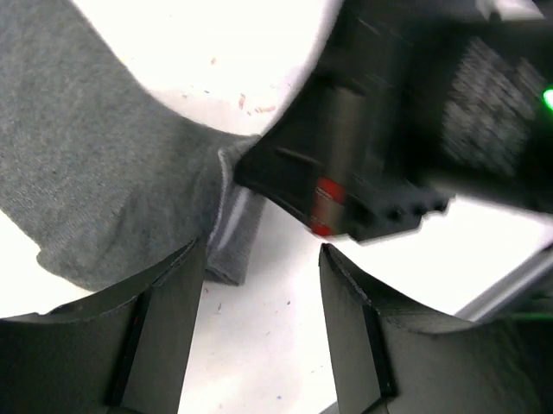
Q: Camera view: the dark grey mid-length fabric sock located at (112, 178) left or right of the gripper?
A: left
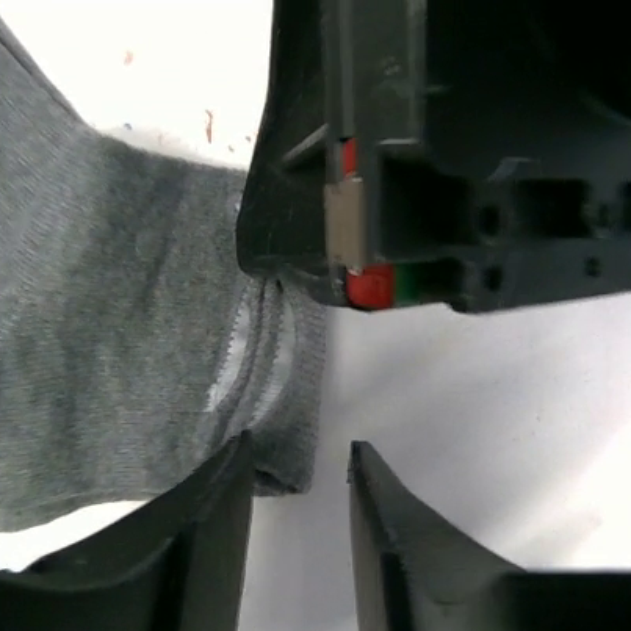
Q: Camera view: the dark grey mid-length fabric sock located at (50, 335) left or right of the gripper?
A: left
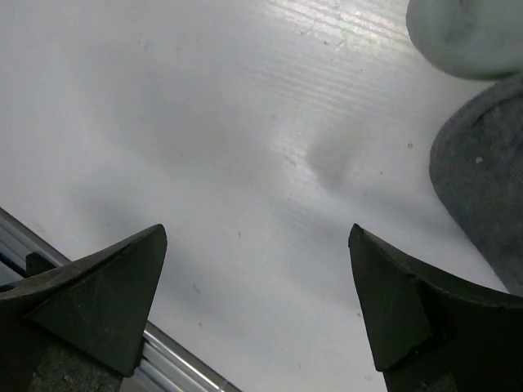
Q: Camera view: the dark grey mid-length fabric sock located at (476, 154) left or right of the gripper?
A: right
